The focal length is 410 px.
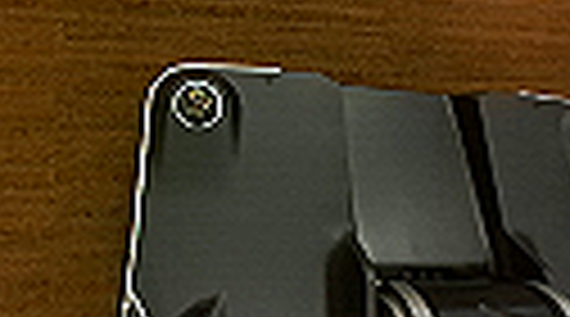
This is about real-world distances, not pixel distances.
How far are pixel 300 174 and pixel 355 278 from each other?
123mm

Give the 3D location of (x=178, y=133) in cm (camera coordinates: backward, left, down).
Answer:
(-44.3, 11.5, -2.7)

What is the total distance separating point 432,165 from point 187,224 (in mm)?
313

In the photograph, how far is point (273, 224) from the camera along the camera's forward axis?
0.44 metres

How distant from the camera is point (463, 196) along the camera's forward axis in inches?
20.70

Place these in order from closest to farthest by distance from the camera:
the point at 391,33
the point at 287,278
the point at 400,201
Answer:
1. the point at 287,278
2. the point at 400,201
3. the point at 391,33

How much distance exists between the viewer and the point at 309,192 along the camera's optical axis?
453mm

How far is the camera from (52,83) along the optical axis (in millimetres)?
507

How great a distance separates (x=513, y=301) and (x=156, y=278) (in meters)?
0.33

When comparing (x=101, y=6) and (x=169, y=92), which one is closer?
(x=169, y=92)

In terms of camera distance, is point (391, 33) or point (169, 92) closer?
point (169, 92)

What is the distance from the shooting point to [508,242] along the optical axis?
1.629ft

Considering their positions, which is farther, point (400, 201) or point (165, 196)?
point (400, 201)

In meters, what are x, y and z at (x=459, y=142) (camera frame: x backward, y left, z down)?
(-0.548, -0.232, -0.021)

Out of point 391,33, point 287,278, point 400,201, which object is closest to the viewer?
point 287,278

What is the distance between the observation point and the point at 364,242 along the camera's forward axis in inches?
18.62

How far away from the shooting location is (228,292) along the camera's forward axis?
0.41 meters

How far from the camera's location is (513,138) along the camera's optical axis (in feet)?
1.76

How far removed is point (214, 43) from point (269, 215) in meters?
0.24

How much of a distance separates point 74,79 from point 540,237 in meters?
0.60

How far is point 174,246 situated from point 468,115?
1.340 ft

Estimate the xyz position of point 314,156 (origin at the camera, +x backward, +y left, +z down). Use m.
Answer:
(-0.466, -0.033, -0.003)

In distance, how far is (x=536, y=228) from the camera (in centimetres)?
51.0
